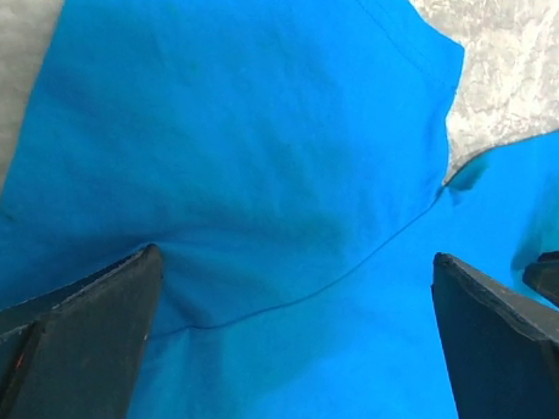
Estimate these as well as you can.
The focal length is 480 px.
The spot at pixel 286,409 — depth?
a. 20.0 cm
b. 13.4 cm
a
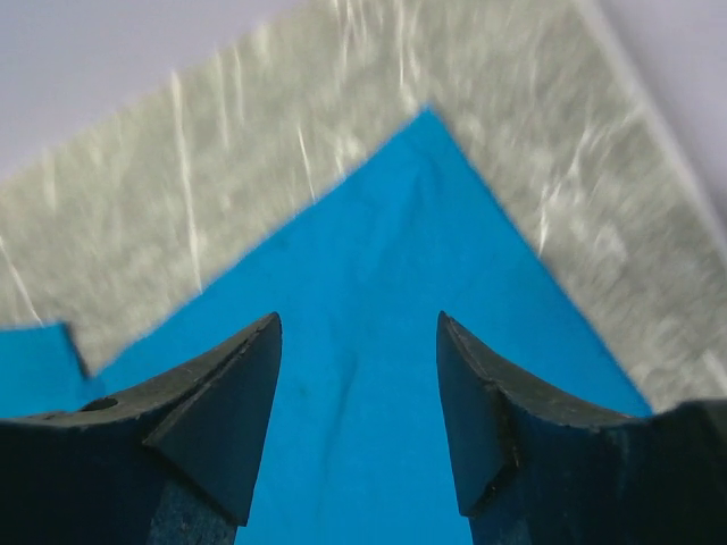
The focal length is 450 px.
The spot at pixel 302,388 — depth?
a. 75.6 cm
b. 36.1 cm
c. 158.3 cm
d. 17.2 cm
b
